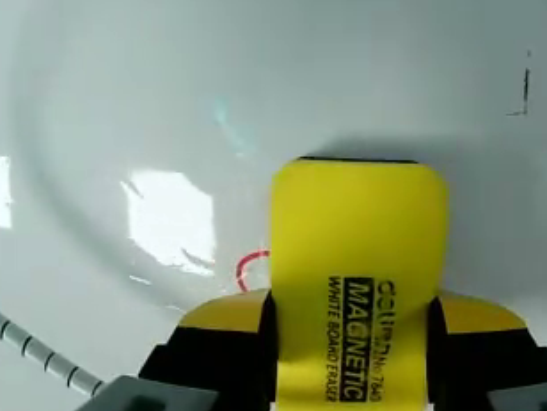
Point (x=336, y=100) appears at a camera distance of 120 mm.
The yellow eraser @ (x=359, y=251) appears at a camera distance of 97 mm.
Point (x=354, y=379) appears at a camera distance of 101 mm.
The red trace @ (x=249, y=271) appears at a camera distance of 135 mm.
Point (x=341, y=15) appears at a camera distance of 115 mm.
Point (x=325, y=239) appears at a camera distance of 98 mm.
